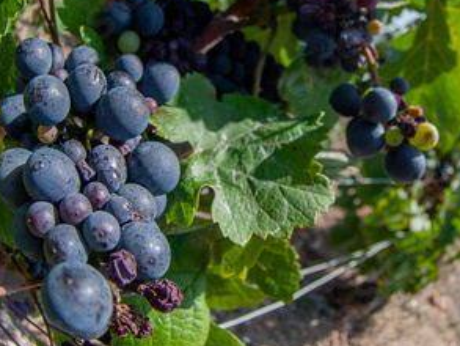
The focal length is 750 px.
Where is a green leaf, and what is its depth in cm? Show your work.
Location: (248, 161)
Edge pixels: (175, 98), (314, 217)
Apparent span = sqrt((314 - 175)^2 + (217 - 98)^2) = 183 px
Real span ≈ 7.1 cm
Distance from the camera = focal length * real span / apparent span = 750 * 7.1 / 183 = 29.1 cm
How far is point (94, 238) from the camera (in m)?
0.199
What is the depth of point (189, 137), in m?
0.286
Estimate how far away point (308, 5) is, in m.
0.296
